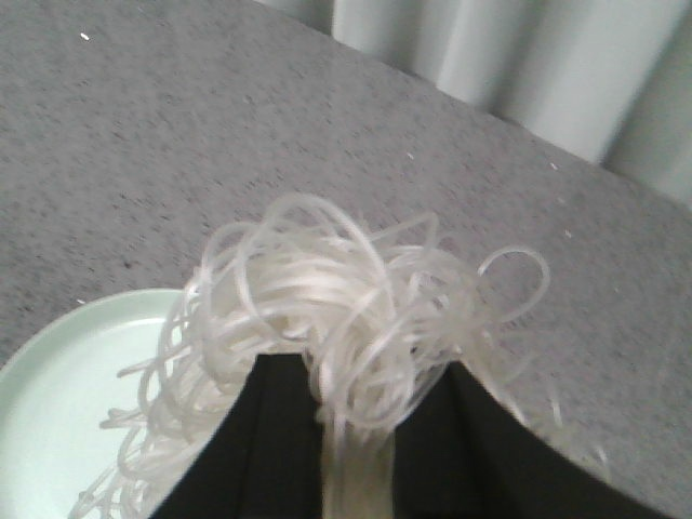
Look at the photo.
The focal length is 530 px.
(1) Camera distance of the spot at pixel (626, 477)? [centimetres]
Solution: 33.0
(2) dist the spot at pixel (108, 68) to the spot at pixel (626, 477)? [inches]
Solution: 21.1
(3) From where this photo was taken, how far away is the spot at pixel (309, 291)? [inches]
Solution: 4.8
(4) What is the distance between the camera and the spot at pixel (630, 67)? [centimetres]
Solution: 42.5
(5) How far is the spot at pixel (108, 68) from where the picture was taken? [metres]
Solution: 0.511
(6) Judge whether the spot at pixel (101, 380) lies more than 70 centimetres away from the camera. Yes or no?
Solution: No
